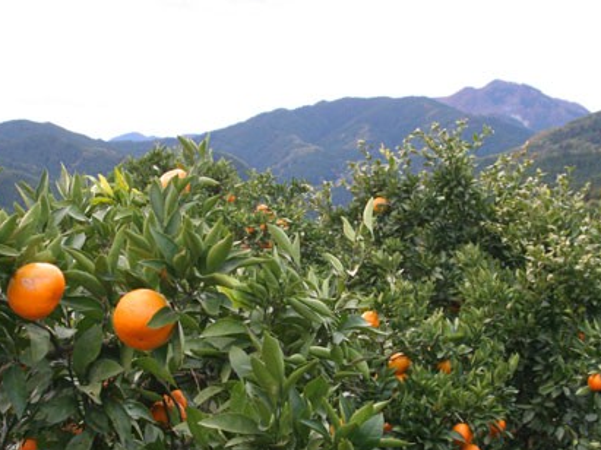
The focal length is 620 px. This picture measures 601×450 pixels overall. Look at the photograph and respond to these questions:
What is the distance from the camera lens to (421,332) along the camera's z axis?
2887mm

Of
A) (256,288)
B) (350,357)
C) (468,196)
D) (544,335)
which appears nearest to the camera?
(256,288)

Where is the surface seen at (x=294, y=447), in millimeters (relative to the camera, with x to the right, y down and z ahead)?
(-12, 488, 1346)

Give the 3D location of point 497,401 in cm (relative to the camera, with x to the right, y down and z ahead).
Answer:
(97, 86, 297)

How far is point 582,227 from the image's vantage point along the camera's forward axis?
4.18m

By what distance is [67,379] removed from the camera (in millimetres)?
1468

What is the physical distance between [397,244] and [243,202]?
262cm

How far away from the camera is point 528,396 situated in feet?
13.0

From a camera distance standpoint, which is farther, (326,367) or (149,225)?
(326,367)

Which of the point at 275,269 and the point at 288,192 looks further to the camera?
the point at 288,192

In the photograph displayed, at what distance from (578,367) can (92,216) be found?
2806 mm

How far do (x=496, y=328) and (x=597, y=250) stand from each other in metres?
0.89

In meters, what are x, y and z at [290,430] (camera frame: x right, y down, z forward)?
(-0.02, 0.44, 1.31)

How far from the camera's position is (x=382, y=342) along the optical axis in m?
2.84

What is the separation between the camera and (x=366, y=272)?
166 inches

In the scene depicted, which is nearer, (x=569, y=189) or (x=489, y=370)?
(x=489, y=370)

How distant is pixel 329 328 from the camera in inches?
69.8

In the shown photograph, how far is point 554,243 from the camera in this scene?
3.86m

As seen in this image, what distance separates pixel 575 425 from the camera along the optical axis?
12.1 feet

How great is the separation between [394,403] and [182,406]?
111 cm

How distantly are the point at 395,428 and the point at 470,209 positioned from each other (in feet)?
8.91

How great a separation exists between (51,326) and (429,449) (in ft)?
5.82

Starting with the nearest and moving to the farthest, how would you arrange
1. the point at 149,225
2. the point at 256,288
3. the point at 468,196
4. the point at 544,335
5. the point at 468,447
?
the point at 149,225
the point at 256,288
the point at 468,447
the point at 544,335
the point at 468,196
